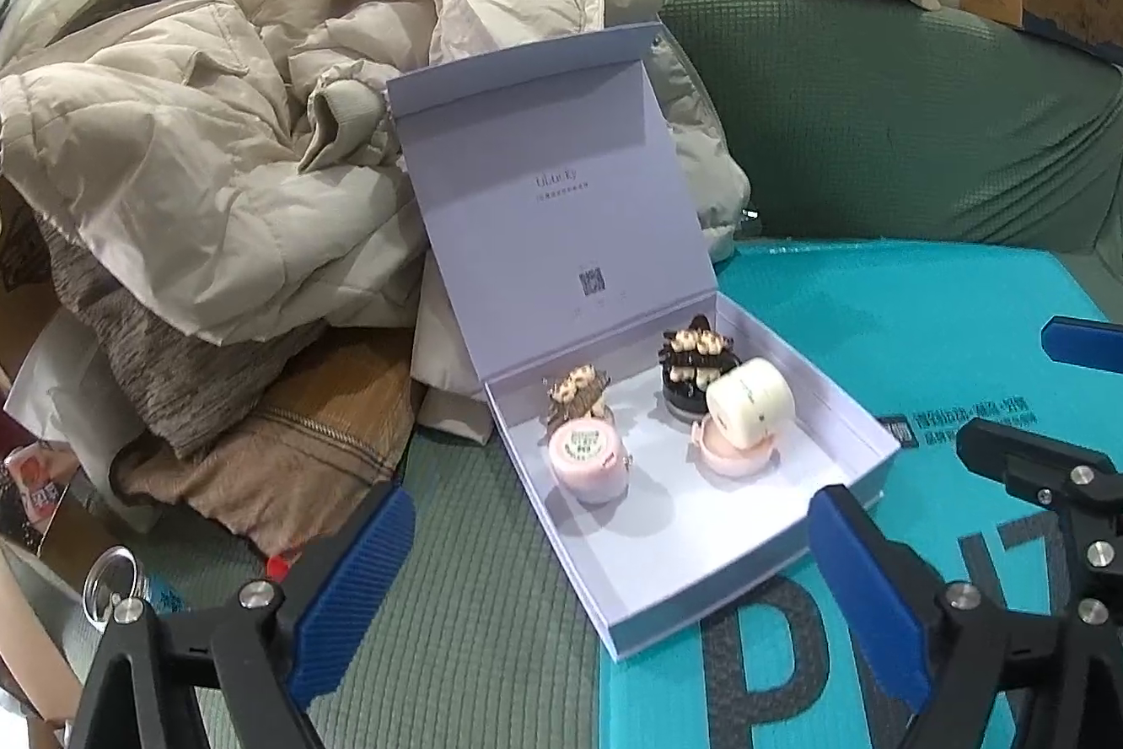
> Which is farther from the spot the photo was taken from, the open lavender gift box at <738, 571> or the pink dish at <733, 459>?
The pink dish
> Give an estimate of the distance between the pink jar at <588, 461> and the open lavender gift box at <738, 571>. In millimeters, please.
116 millimeters
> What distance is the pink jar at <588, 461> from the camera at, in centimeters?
32.1 centimeters
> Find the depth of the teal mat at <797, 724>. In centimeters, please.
22.4 centimeters
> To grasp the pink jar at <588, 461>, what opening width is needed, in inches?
1.9 inches
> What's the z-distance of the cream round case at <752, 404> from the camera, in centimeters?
33.3 centimeters
